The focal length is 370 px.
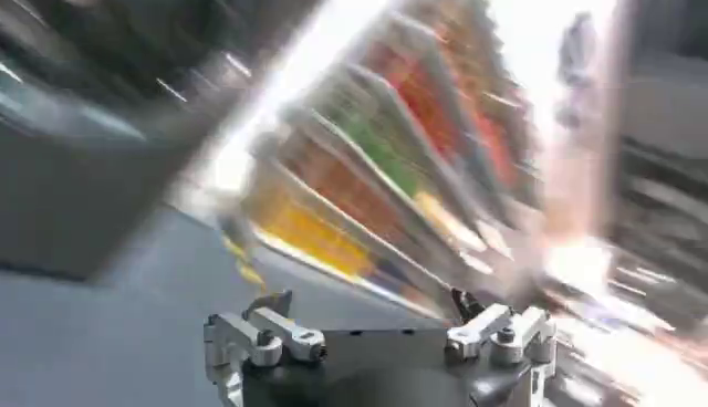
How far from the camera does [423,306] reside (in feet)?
10.58

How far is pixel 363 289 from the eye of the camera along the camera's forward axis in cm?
260.0

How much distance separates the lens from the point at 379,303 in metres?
2.79
